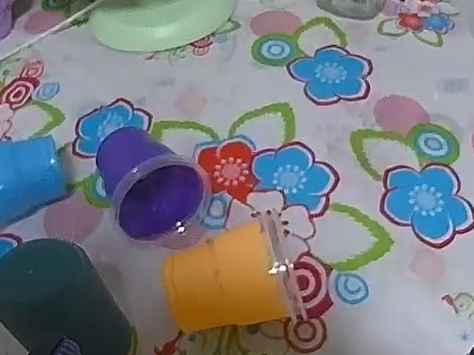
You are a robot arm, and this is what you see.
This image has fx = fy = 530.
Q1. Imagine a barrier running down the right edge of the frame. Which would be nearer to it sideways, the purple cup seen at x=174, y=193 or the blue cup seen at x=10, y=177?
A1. the purple cup

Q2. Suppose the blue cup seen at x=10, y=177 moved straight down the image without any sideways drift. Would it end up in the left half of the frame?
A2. yes

